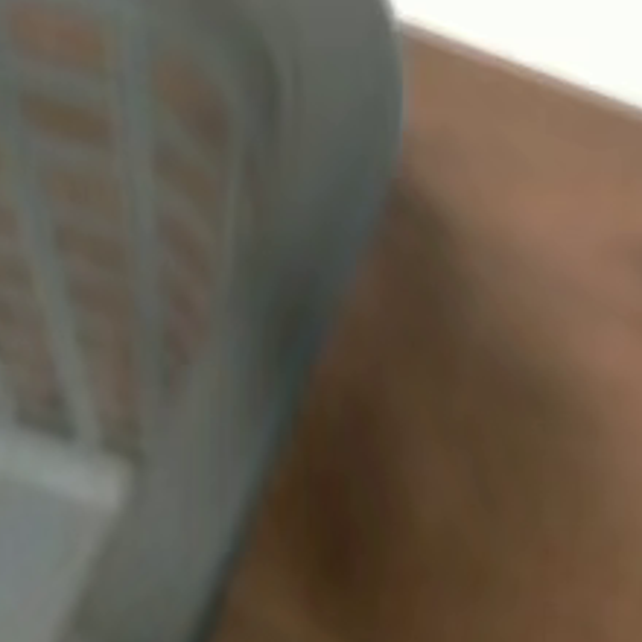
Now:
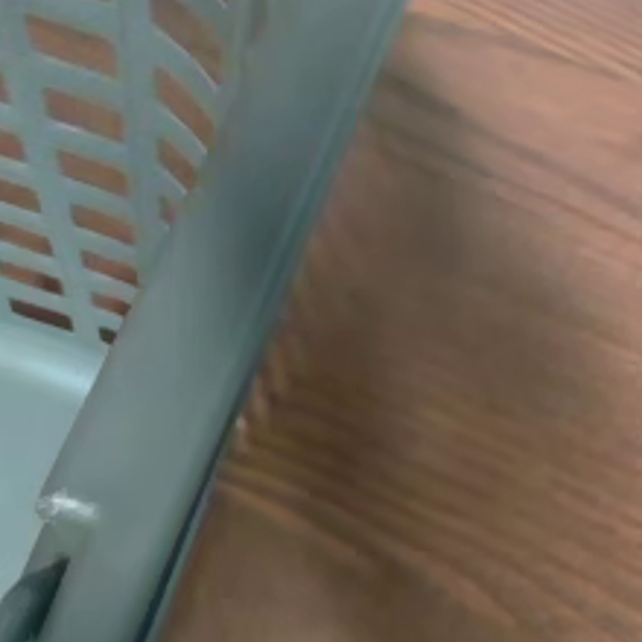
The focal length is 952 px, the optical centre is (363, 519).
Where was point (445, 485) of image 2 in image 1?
[436, 580]
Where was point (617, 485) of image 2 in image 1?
[603, 579]
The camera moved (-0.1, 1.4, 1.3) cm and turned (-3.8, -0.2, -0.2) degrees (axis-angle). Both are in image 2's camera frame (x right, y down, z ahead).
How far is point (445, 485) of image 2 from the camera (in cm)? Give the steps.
Same point in image 1: (436, 580)
Lens distortion: small
Corrected for the turn = (436, 580) rotated by (3.8, 0.2, 0.2) degrees = (439, 517)
Shift in y = 517 - 485 = 32 px
Pixels from centre = 517 - 519 = -2 px
Depth = (focal length * move down - pixels from centre * move ahead) / shift = (952 * 1.4 - (-2) * 1.3) / 32 = (1332.8 - (-2.6)) / 32 = 1335.4 / 32 = 41.7 cm
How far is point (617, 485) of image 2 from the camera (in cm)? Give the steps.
Same point in image 1: (603, 579)
Lens distortion: small
Corrected for the turn = (603, 579) rotated by (3.8, 0.2, 0.2) degrees = (606, 517)
Shift in y = 517 - 485 = 32 px
Pixels from centre = 517 - 519 = -2 px
Depth = (focal length * move down - pixels from centre * move ahead) / shift = (952 * 1.4 - (-2) * 1.3) / 32 = (1332.8 - (-2.6)) / 32 = 1335.4 / 32 = 41.7 cm
